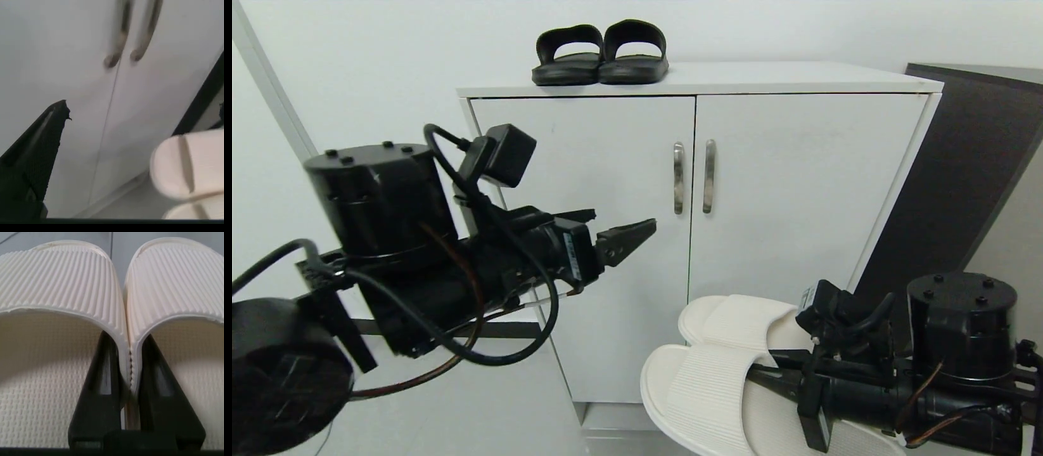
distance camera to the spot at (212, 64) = 47 centimeters
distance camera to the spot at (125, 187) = 70 centimeters
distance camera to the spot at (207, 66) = 46 centimeters
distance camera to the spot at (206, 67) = 47 centimeters
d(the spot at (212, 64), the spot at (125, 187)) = 49 centimeters
